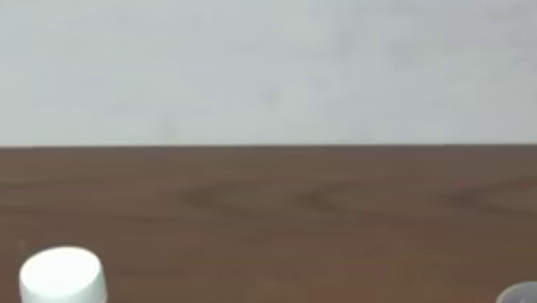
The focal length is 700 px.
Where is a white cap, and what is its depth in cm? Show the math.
Pixel: (63, 273)
Opposite edges: (20, 292), (104, 292)
Size in pixels = 104 - 20 = 84 px
Real size: about 2.9 cm
Distance from the camera = focal length * real size / size in pixels = 700 * 2.9 / 84 = 24.2 cm
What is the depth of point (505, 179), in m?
0.540
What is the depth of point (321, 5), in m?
0.544
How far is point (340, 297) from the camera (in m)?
0.418
